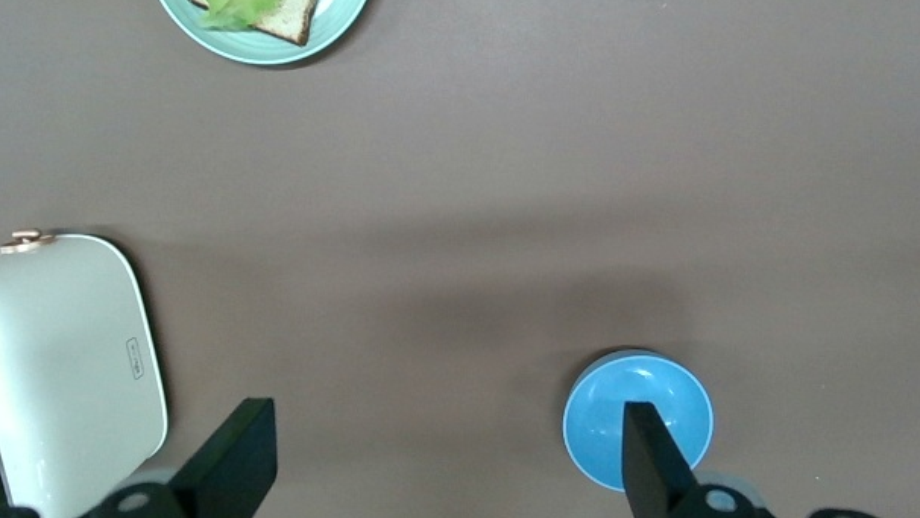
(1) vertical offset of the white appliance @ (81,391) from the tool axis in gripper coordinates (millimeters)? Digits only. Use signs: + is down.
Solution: 120
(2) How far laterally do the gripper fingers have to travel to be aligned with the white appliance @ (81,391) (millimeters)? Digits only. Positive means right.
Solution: -311
